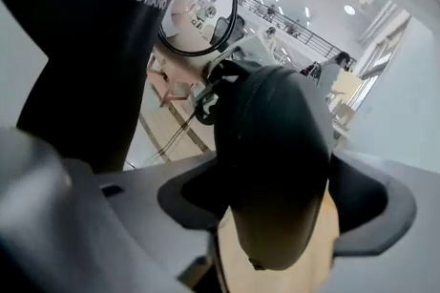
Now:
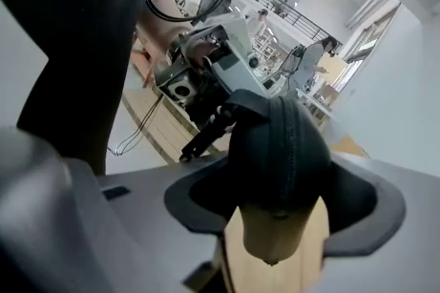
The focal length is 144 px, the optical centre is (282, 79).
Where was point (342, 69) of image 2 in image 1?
[357, 86]
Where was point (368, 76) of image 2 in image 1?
[384, 92]
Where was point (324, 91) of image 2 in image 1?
[339, 110]
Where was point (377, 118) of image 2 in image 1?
[395, 137]
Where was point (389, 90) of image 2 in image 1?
[406, 106]
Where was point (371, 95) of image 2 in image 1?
[388, 113]
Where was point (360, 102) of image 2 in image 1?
[376, 120]
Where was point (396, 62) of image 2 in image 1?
[412, 76]
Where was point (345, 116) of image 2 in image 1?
[362, 136]
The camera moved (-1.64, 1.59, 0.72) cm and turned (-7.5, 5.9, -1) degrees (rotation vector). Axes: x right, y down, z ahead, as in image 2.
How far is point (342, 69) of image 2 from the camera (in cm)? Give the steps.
Same point in image 1: (357, 86)
Lens distortion: too large to triangulate
Estimated depth ≈ 317.4 cm
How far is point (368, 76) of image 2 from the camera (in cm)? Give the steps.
Same point in image 1: (384, 92)
Lens distortion: too large to triangulate
Estimated depth ≈ 193.3 cm
